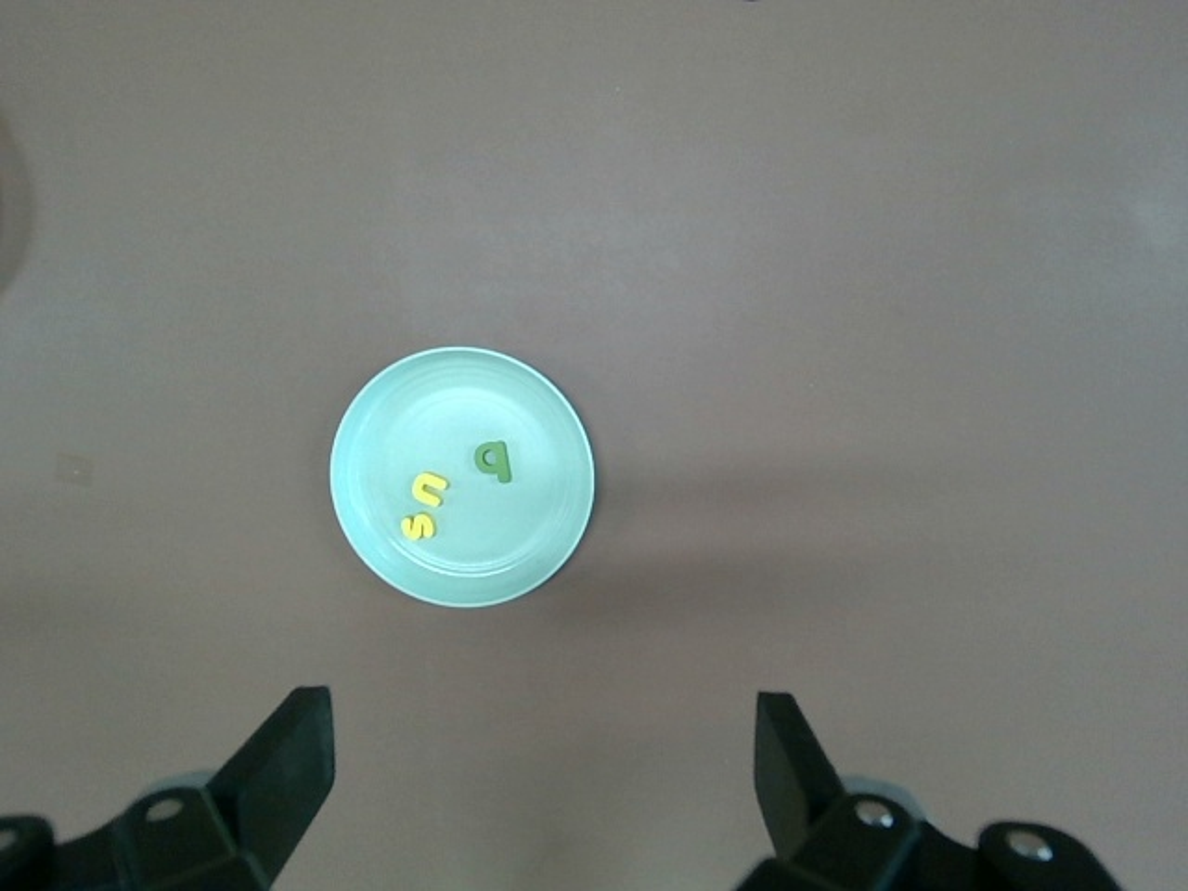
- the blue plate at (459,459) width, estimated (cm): 19.8
